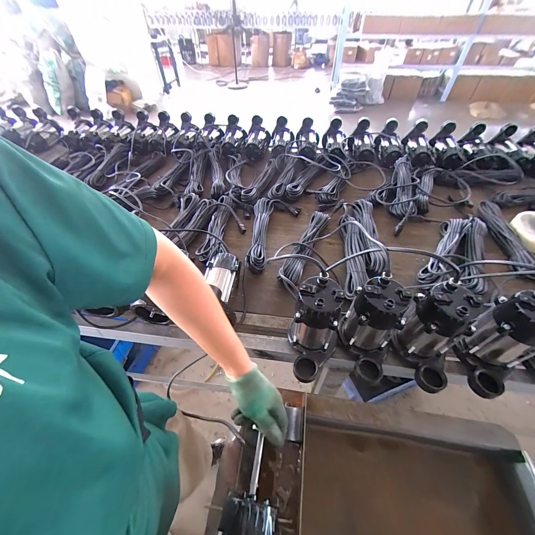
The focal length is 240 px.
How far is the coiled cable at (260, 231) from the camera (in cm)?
85.3
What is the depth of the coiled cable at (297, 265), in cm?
78.9
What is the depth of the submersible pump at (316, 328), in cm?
52.6
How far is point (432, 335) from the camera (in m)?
0.465
